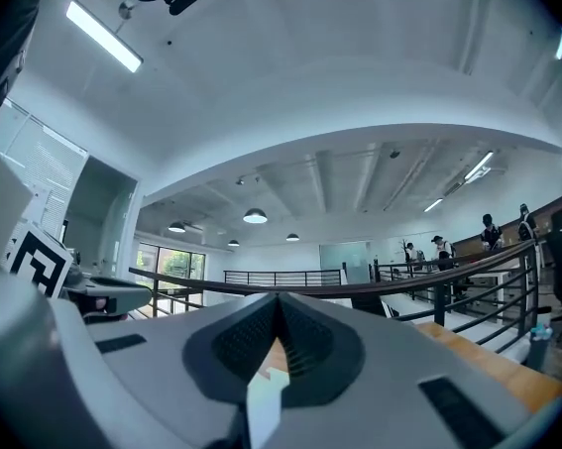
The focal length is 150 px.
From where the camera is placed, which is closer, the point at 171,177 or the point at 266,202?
the point at 171,177

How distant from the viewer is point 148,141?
6.392ft

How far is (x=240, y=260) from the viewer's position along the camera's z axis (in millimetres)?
7650

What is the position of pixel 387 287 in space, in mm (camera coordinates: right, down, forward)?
(632, 382, 746)

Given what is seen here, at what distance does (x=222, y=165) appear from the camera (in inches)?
56.47

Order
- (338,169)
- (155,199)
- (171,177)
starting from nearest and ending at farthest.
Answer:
(171,177) < (155,199) < (338,169)

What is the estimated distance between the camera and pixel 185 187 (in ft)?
5.840

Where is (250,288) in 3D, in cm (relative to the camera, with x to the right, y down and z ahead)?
(-22.3, 47.3, 102.9)

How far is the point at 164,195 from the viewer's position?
6.268 feet

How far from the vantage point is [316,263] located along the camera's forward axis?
6558 millimetres

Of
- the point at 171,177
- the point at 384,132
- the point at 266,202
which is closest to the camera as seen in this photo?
the point at 384,132

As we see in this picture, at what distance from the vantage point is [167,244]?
466.1 centimetres

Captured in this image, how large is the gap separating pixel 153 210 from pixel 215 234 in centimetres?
245.2

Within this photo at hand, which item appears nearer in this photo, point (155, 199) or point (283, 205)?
point (155, 199)

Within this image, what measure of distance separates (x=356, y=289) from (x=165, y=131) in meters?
3.458

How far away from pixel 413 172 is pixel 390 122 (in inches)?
151.06

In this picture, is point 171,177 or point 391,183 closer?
point 171,177

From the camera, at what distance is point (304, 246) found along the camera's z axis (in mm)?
6926

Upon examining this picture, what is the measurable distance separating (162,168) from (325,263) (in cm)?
673.5

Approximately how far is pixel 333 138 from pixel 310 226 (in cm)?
597.7

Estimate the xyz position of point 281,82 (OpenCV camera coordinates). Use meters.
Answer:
(0.021, -1.905, 1.532)

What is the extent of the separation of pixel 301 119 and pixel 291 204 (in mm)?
4665

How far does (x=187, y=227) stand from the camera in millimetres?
4546
